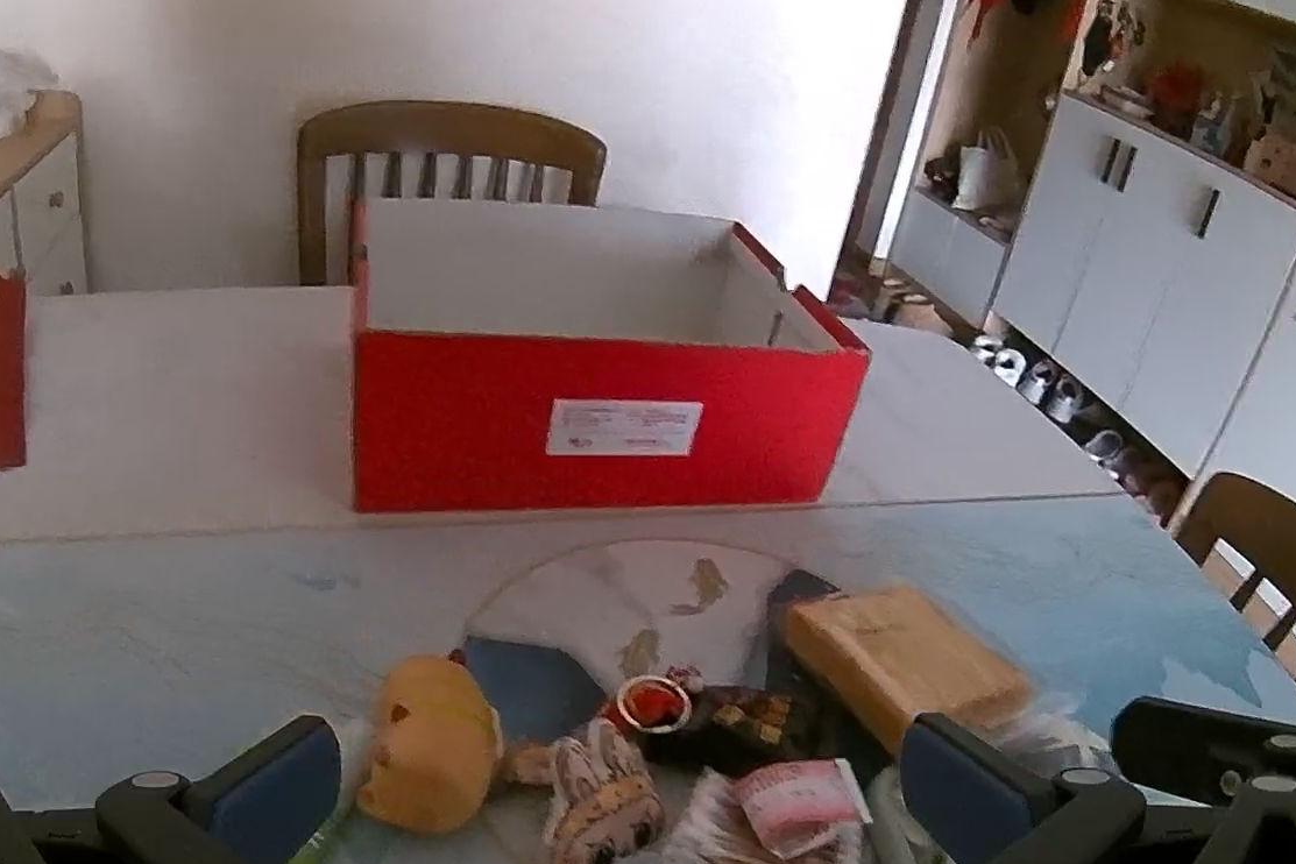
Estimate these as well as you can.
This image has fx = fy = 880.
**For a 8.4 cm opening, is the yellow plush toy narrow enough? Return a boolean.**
True

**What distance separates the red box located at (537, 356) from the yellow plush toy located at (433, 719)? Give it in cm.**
19.0 cm.

